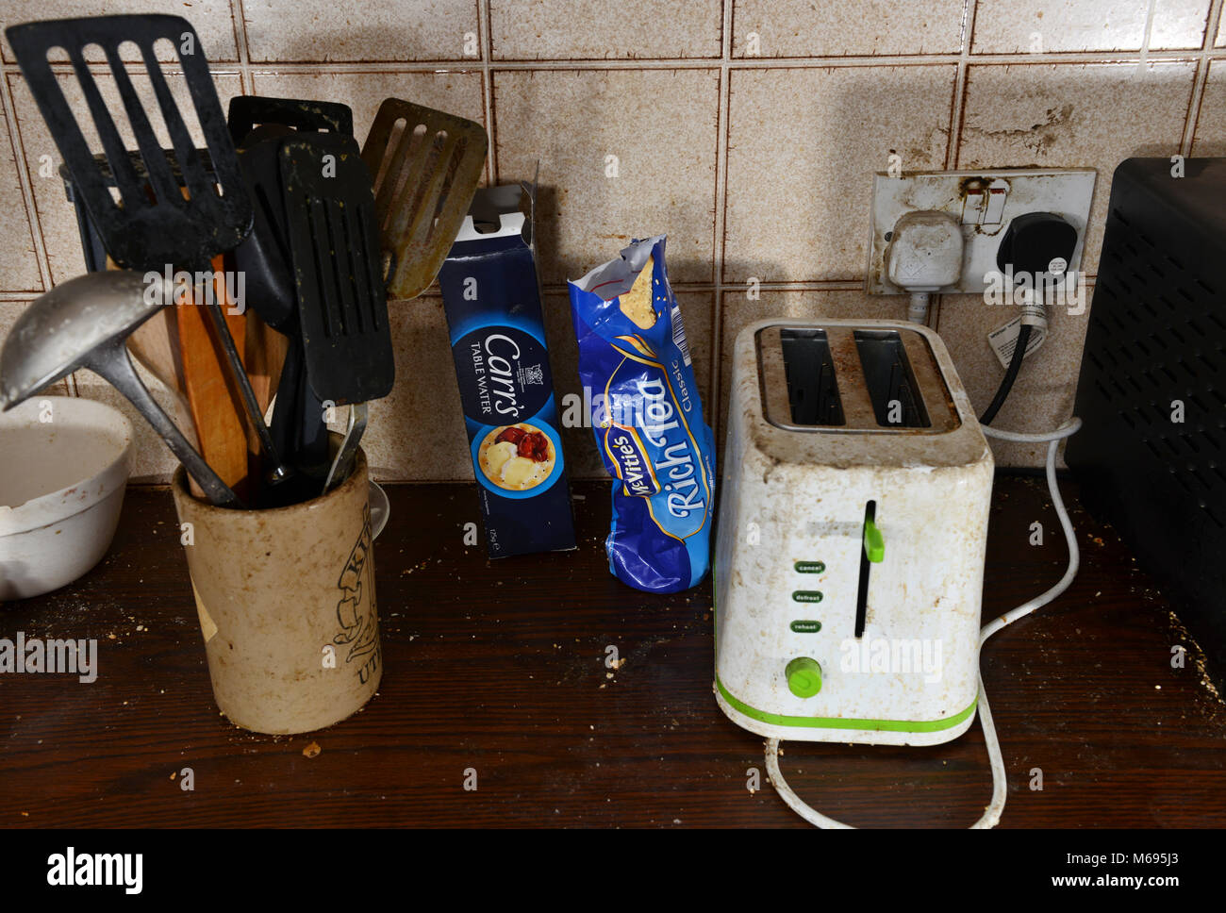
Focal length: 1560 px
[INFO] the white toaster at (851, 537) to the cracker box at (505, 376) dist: 25.7cm.
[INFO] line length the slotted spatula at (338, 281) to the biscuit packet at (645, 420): 21.9cm.
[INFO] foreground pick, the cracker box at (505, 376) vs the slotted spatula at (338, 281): The slotted spatula.
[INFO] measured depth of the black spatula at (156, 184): 72.4cm.
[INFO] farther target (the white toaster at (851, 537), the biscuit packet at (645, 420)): The biscuit packet.
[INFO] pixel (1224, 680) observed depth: 84.0cm.
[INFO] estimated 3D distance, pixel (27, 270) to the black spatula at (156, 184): 33.1cm.
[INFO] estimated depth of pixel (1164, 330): 90.3cm.
